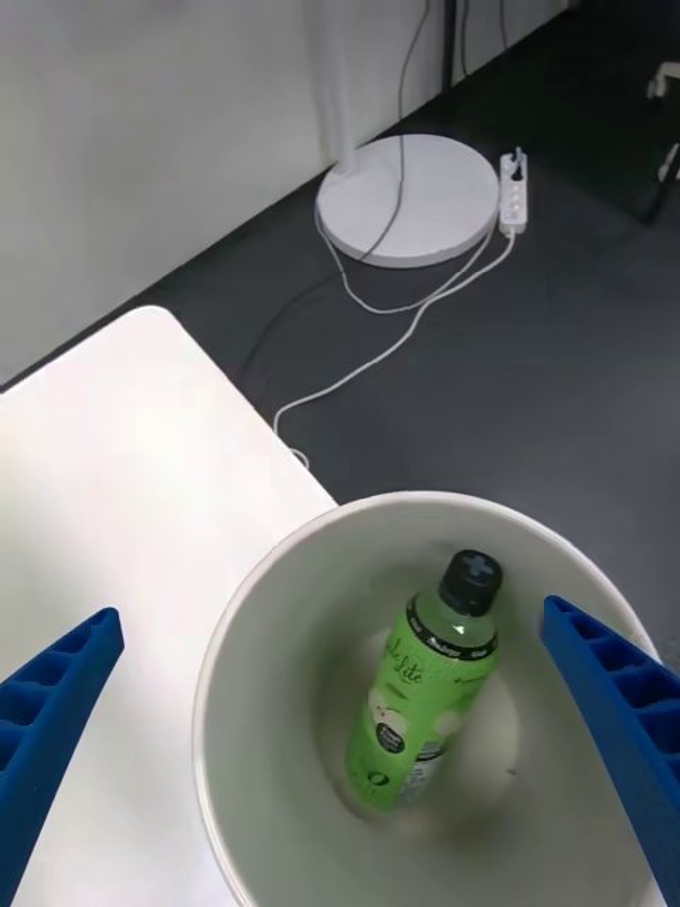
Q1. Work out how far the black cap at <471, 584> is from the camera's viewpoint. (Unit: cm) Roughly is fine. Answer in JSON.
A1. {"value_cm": 30}

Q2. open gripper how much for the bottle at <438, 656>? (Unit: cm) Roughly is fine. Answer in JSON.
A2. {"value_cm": 6}

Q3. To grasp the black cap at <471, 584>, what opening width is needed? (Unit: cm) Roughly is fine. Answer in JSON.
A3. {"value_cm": 3}

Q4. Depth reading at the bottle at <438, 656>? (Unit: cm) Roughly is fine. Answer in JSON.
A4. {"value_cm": 31}

